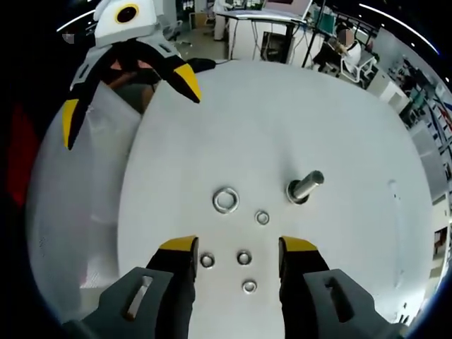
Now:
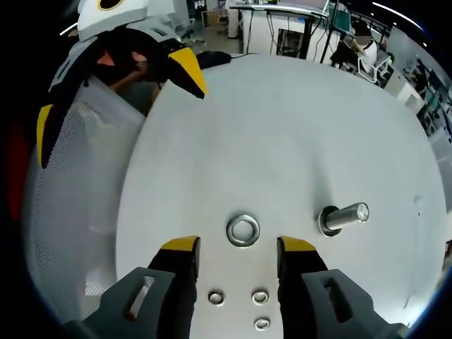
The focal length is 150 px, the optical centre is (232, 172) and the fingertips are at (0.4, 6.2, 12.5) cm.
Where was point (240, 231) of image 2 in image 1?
[224, 200]
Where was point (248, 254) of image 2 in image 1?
[230, 220]
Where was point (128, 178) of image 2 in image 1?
[128, 172]
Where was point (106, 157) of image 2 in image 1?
[109, 151]
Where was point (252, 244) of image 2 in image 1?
[233, 210]
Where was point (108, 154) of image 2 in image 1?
[110, 148]
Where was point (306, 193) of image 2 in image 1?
[276, 172]
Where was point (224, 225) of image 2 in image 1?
[210, 196]
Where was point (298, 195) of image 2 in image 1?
[269, 173]
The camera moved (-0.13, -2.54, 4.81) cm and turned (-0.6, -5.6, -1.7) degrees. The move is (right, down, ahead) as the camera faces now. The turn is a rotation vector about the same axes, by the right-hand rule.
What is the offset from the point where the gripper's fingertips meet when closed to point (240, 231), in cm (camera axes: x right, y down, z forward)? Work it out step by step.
Same point in image 1: (224, 200)
Lens distortion: small
Without the rotation = (224, 200) rotated by (0.6, 5.6, 1.7) degrees = (238, 198)
Parallax in y = 198 - 231 = -33 px
Pixels from centre = 198 - 172 = 26 px
Depth = (focal length · move down - pixels from centre · move ahead) / parallax = (150 · (-2.54) - 26 · 4.81) / (-33) = (-381 - 125.06) / (-33) = -506.06 / (-33) = 15.3 cm
Right of the camera ≈ 0.9 cm
Down from the camera ≈ 6.4 cm
From the fingertips = (right, down, depth) - fingertips = (0.9, 6.4, 15.3) - (0.4, 6.2, 12.5) = (0.5, 0.2, 2.8) cm
Between the fingers? no
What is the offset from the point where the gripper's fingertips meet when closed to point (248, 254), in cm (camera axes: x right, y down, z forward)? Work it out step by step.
Same point in image 1: (230, 220)
Lens distortion: too large to triangulate
Estimated depth ≈ 13.8 cm
Right of the camera ≈ 1.6 cm
Down from the camera ≈ 8.5 cm
From the fingertips = (right, down, depth) - fingertips = (1.6, 8.5, 13.8) - (0.4, 6.2, 12.5) = (1.2, 2.3, 1.3) cm
Between the fingers? no
